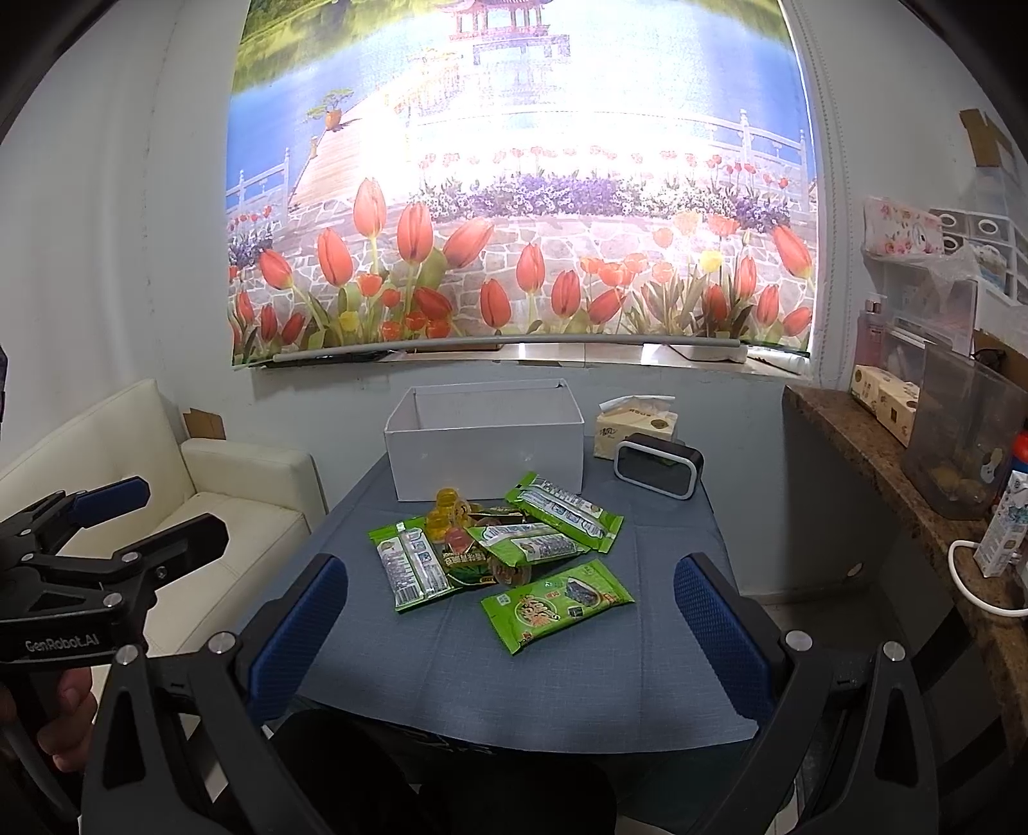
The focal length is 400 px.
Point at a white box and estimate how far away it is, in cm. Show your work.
Location: (473, 439)
Endpoints: (386, 446), (583, 435)
Size in the image = sqrt((583 - 386)**2 + (446 - 435)**2) = 197 px
Actual size ~ 28.0 cm
Distance = focal length * actual size / size in the image = 400 * 28.0 / 197 = 56.9 cm
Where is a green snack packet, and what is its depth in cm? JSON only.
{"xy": [423, 572], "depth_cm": 43.1}
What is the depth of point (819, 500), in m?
0.80
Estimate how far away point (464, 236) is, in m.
0.70
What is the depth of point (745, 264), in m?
0.66
